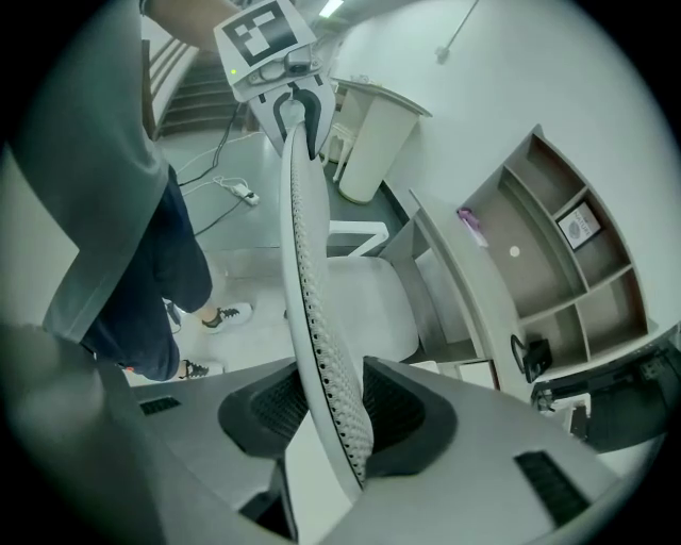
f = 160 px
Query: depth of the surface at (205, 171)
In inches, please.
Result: 34.2 inches.
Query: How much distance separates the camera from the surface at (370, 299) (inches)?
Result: 24.6 inches.
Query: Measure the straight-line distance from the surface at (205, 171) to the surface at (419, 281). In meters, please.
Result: 1.752 meters.
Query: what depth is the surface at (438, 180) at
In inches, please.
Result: 35.1 inches.
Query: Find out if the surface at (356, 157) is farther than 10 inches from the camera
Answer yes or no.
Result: Yes.
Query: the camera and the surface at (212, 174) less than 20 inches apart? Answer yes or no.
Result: No.
